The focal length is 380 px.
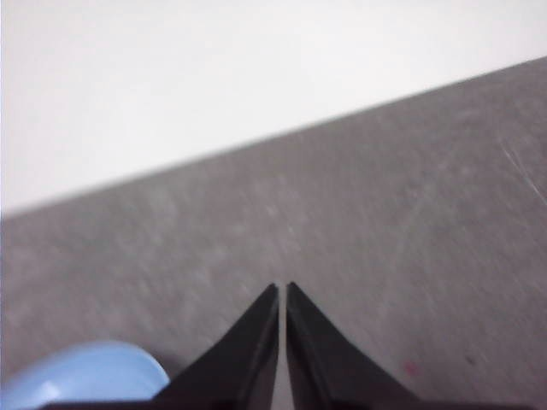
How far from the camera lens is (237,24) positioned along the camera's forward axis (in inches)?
24.46

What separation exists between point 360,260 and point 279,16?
0.444 meters

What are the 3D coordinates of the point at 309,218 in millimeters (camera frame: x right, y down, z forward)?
(34, 17, 440)

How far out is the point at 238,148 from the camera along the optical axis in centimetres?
72.4

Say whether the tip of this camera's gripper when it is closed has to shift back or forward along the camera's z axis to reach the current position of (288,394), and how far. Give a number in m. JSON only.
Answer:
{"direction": "forward", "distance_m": 0.138}

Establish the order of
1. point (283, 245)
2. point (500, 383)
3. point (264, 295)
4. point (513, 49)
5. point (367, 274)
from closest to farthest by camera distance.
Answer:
point (264, 295) < point (500, 383) < point (367, 274) < point (283, 245) < point (513, 49)

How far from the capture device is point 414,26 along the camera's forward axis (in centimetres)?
62.4

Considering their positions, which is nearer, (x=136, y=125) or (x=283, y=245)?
(x=283, y=245)

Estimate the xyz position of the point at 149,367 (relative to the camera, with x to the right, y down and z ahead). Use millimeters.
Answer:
(-96, 122, 287)

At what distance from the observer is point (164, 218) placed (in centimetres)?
54.5

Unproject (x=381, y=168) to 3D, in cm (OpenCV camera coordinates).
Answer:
(12.9, -4.5, 49.2)

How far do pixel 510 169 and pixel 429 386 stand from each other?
10.83 inches

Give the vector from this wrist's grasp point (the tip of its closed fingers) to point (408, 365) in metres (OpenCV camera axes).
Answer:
(0.083, 0.076, 0.131)

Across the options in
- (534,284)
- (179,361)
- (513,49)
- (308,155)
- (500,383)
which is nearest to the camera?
(500,383)

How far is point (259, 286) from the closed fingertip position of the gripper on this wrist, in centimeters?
24.4

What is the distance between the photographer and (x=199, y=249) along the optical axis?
1.464 feet

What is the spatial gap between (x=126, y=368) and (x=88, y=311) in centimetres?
12.7

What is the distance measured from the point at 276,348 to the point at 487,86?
2.135 feet

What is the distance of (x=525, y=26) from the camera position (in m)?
0.626

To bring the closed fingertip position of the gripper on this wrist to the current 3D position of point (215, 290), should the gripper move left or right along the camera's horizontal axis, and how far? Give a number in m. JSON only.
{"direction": "left", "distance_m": 0.064}

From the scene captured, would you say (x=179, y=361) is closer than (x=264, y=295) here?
No

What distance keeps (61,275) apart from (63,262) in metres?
0.034

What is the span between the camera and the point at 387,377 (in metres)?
0.072

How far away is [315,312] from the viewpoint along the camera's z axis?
0.100 m

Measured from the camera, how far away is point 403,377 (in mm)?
247

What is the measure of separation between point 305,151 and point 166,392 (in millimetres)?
561

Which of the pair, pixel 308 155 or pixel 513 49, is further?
pixel 513 49
